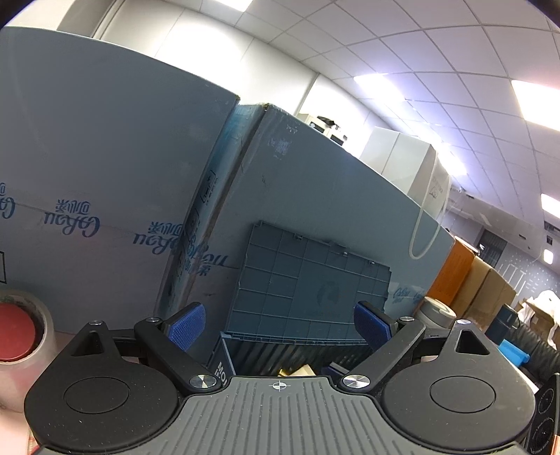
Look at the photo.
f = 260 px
> So how far away from us is point (450,394) in this picture?
About 48 mm.
> Give the depth of point (362,168) relative to the camera.
About 243 mm.
> What's the range from the camera to point (234,44)?
About 2893 mm.
> Taking depth into account, what's the distance between point (287,89) and point (362,168)?
About 3875 mm.
> Please give distance of point (280,349) from point (148,306).
About 137 mm.
> Where along the depth axis is point (280,349), counting from the camera?
About 236 mm.
> Which of point (148,306) and point (287,89) is the camera farther from?
Point (287,89).
> What depth would a depth sensor at the camera report for point (293,285)?
About 236 mm.
